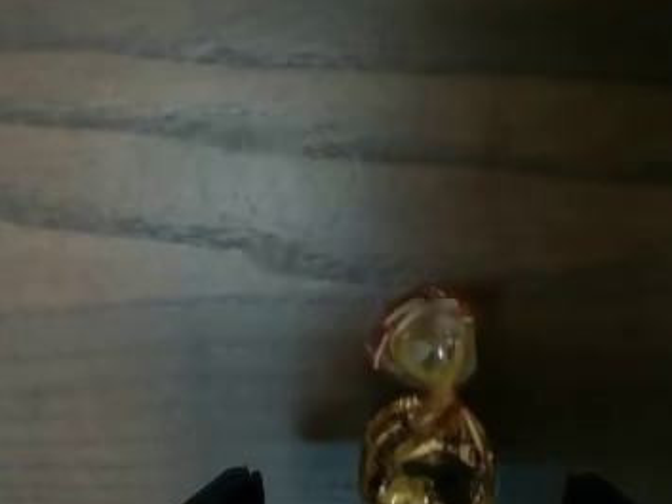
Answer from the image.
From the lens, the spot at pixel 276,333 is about 10.8 cm away.
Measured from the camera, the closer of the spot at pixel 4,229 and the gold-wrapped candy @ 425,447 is the gold-wrapped candy @ 425,447.
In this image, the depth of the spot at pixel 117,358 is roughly 11.5 cm.
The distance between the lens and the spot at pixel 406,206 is 10.0 cm.
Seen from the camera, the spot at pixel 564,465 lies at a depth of 10.2 cm.
